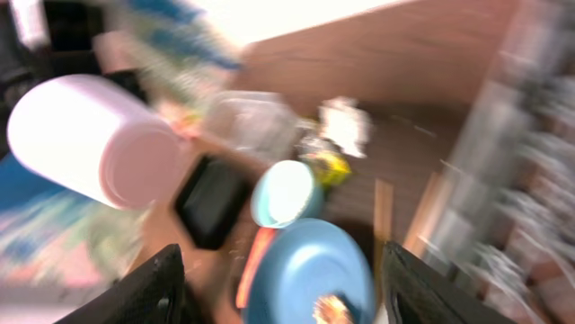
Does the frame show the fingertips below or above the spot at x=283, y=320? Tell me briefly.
In the frame, the fingertips are above the spot at x=283, y=320.

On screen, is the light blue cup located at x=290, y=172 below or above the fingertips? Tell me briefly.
In the image, the light blue cup located at x=290, y=172 is above the fingertips.

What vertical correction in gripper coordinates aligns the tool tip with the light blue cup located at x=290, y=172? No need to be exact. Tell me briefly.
Move 6 inches down.

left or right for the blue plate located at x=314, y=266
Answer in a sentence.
To bring the tool in line with the blue plate located at x=314, y=266, nudge it right.

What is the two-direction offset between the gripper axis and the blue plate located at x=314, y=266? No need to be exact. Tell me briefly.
Move the gripper 2 inches right and 10 inches down.

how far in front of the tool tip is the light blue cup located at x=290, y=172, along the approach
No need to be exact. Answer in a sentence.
The along-axis distance from the fingertips to the light blue cup located at x=290, y=172 works out to 15 inches.

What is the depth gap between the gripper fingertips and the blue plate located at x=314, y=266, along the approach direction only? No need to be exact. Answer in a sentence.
Along the tool axis, the blue plate located at x=314, y=266 sits beyond the tool tip by 10 inches.

